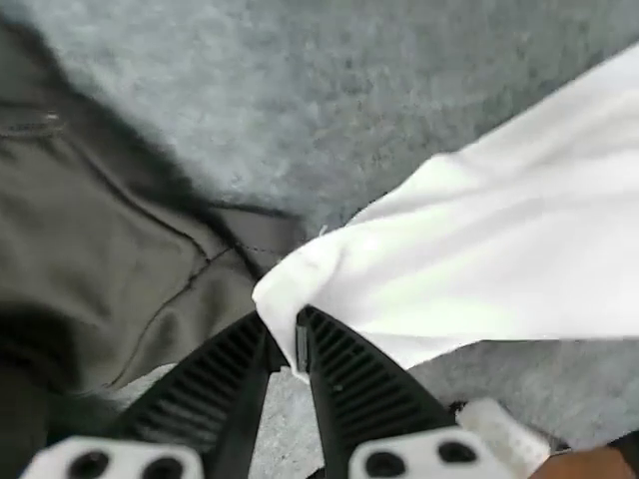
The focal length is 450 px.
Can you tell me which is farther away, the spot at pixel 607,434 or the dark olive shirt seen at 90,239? The spot at pixel 607,434
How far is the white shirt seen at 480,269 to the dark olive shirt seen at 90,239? Approx. 11.7 centimeters
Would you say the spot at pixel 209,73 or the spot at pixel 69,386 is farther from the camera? The spot at pixel 69,386
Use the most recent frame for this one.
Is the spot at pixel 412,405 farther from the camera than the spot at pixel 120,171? No
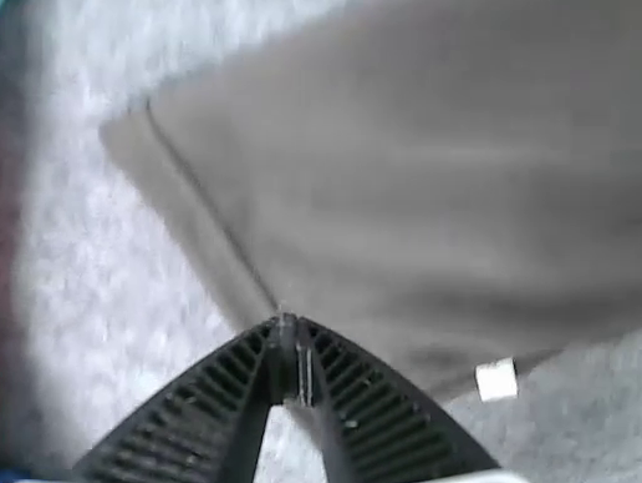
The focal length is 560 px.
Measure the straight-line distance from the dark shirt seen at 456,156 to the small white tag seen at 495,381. Approx. 10.0 centimeters
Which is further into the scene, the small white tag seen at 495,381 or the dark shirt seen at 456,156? The small white tag
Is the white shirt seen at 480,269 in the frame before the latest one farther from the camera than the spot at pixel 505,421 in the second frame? No
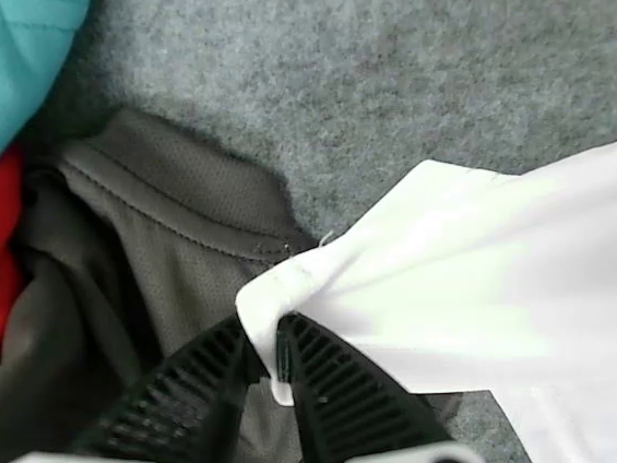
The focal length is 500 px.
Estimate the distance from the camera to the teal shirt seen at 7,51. Approx. 10.9 centimeters
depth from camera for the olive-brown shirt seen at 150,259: Approx. 12.8 centimeters
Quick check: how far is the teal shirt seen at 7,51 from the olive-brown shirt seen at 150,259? Approx. 5.7 centimeters
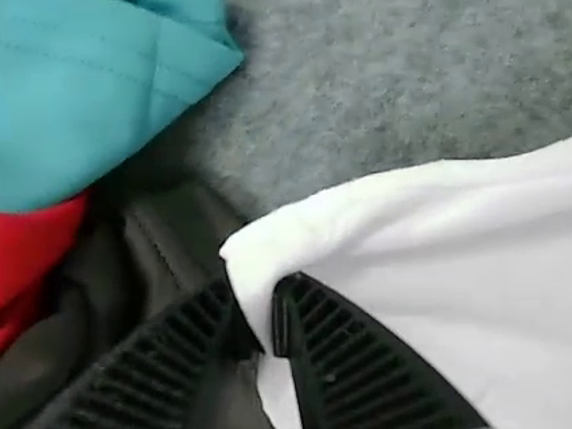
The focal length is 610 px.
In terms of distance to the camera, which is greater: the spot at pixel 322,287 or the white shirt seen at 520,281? The white shirt seen at 520,281
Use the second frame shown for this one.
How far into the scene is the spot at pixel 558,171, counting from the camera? Approx. 20.1 centimeters
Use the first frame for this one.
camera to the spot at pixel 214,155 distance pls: Approx. 13.5 centimeters
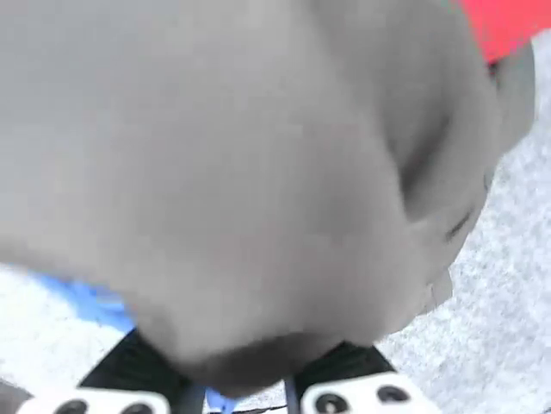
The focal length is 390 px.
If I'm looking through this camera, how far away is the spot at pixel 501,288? Approx. 22.0 centimeters
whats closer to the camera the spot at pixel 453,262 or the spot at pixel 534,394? The spot at pixel 453,262
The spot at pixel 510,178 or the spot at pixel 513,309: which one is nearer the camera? The spot at pixel 510,178
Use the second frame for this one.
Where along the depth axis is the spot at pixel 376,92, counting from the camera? Approx. 19.1 centimeters
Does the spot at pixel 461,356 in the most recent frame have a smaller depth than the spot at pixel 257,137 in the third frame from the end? No
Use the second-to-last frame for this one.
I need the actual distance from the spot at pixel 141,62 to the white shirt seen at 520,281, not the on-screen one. Approx. 10.7 centimeters
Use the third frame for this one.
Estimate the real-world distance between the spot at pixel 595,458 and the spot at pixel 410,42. Approx. 13.8 centimeters
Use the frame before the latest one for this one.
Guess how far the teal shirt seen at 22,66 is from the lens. Approx. 14.2 centimeters
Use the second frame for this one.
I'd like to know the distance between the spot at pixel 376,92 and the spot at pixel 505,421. Approx. 15.2 centimeters
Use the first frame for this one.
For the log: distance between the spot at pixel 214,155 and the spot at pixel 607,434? Approx. 26.6 centimeters
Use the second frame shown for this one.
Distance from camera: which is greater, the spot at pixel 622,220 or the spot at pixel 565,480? The spot at pixel 565,480
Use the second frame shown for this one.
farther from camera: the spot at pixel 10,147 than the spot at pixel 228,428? Yes
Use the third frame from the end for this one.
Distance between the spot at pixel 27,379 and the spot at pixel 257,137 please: Approx. 8.4 centimeters
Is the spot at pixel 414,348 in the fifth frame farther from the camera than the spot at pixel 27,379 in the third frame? Yes
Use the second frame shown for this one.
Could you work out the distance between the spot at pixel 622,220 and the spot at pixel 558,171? Approx. 3.2 centimeters
